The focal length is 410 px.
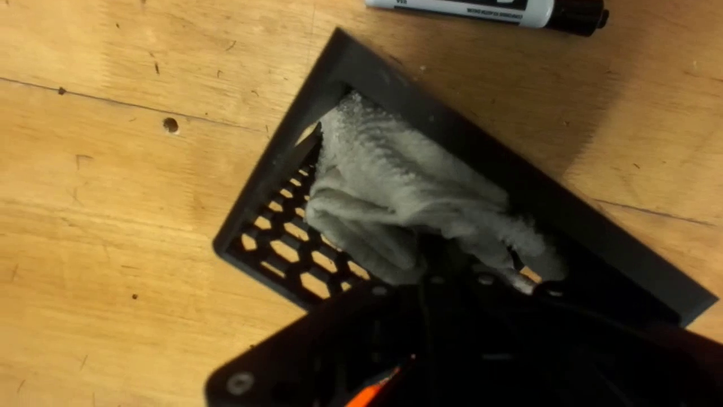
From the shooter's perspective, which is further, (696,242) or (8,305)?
(8,305)

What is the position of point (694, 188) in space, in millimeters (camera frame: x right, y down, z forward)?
(193, -10, 242)

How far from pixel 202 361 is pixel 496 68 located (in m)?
0.292

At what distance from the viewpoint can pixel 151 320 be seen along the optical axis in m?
0.311

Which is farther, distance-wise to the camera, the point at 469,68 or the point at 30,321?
the point at 30,321

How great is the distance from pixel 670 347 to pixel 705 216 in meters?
0.202

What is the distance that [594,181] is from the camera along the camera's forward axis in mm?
246

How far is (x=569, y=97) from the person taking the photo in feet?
0.759

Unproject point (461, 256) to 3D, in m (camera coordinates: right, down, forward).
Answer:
(0.035, 0.018, 0.147)

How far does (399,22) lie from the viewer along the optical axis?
0.226 m

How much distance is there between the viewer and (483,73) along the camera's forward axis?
231 millimetres

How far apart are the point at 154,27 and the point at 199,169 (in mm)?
85

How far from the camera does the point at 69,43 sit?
24.6 centimetres

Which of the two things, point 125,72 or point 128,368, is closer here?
point 125,72

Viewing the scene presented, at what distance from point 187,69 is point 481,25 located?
17.0 cm

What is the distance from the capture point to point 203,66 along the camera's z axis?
243mm

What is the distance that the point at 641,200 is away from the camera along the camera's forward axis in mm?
247

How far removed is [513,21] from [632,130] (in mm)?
96

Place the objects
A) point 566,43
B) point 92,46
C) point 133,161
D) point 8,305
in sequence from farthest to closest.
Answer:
1. point 8,305
2. point 133,161
3. point 92,46
4. point 566,43

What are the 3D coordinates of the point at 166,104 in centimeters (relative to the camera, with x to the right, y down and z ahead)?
(-12.0, -6.2, 25.3)

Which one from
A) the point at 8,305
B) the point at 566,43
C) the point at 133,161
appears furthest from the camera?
the point at 8,305

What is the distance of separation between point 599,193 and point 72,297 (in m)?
0.371

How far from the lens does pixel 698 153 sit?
0.235m
